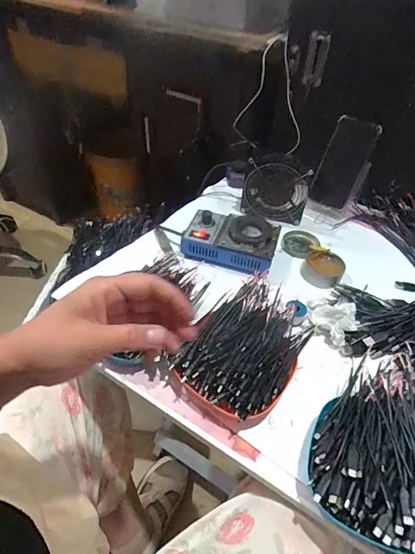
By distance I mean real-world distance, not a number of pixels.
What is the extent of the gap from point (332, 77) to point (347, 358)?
0.53 meters

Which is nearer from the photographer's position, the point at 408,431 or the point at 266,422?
the point at 408,431

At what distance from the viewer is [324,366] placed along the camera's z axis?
49.9 cm

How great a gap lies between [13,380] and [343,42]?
742 millimetres

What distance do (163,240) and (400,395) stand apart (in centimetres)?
45.8

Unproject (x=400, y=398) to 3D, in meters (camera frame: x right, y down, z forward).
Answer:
(0.210, 0.132, 0.407)

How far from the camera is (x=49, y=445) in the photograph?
0.52 m

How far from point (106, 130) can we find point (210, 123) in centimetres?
45.5

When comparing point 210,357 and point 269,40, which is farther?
point 269,40

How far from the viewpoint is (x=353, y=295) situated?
0.58 meters

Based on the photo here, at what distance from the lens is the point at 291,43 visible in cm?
68.7

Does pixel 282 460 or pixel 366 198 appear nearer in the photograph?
pixel 282 460

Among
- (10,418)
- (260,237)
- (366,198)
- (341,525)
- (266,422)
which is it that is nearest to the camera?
(341,525)

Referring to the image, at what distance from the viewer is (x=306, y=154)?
2.487 ft

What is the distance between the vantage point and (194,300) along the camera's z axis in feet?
1.72

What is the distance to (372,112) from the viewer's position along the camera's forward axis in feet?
2.29

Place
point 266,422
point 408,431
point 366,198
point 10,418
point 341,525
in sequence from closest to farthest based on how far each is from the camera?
point 341,525, point 408,431, point 266,422, point 10,418, point 366,198

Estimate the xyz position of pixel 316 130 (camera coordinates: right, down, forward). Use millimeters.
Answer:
(216, -291, 748)

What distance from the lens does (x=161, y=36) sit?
70.1 cm

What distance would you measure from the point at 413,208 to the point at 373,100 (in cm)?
21.8

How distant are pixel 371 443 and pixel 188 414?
19.7 centimetres

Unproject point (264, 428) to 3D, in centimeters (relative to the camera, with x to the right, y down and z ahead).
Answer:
(6.6, 17.4, 43.3)

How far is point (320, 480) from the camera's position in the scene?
1.170 ft
